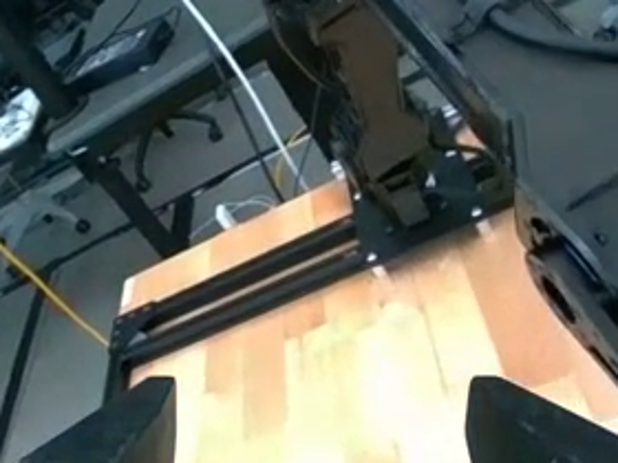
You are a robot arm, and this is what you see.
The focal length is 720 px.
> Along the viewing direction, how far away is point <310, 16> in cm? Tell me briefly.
It's about 41.5 centimeters away.
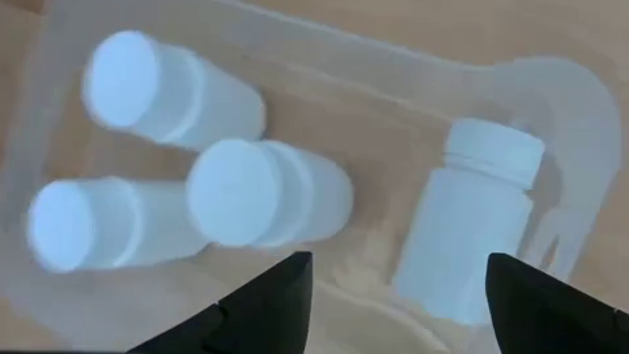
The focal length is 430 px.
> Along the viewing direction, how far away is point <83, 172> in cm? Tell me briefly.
It's about 27.2 centimeters away.
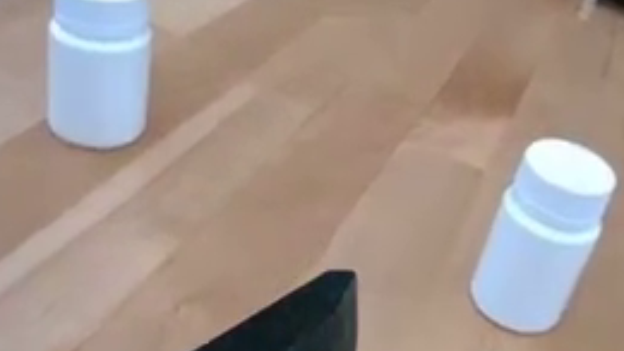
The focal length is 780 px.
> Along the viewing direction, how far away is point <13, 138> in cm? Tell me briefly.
It's about 35.7 centimeters away.
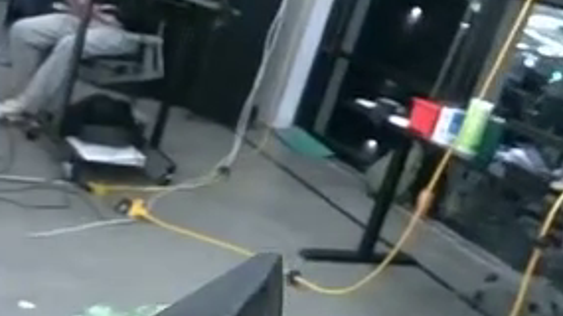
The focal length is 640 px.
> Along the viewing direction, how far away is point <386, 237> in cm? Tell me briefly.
It's about 383.0 centimeters away.
